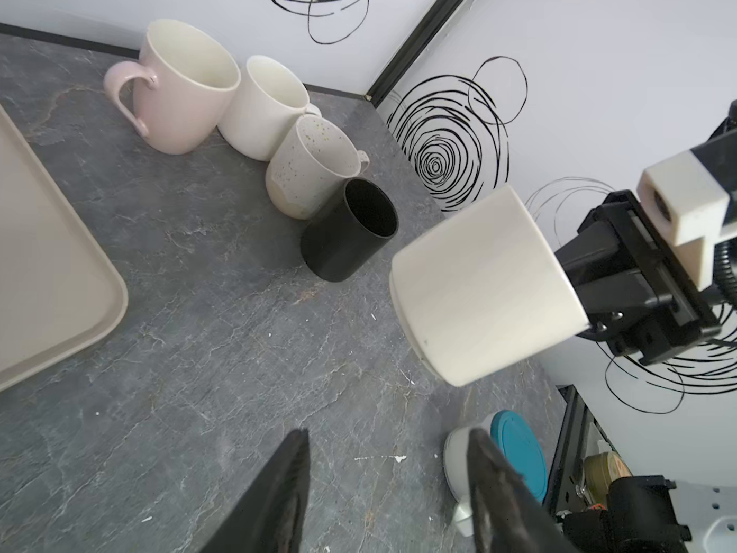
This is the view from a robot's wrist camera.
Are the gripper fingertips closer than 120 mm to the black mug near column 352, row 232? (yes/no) no
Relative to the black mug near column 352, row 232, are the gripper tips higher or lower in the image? lower
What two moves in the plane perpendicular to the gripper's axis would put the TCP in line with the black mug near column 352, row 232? left 36 mm and down 75 mm
